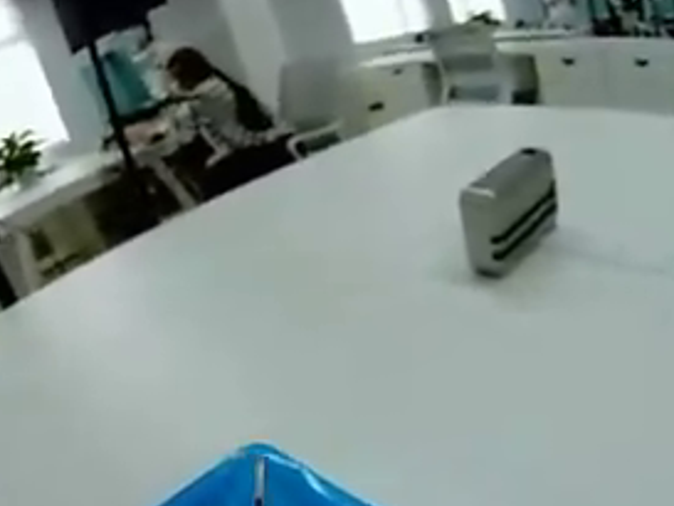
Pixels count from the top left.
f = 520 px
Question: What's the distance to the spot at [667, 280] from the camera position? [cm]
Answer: That's 32.0 centimeters.

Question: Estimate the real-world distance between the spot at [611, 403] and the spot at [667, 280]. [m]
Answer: About 0.144 meters, straight-line.

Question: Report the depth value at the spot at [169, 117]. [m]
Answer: I'd estimate 2.073 meters.

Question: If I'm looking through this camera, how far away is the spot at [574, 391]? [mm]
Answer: It's 248 millimeters away.

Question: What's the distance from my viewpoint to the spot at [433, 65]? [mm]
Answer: Estimated at 2909 millimeters.

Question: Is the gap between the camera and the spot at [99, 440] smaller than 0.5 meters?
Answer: yep

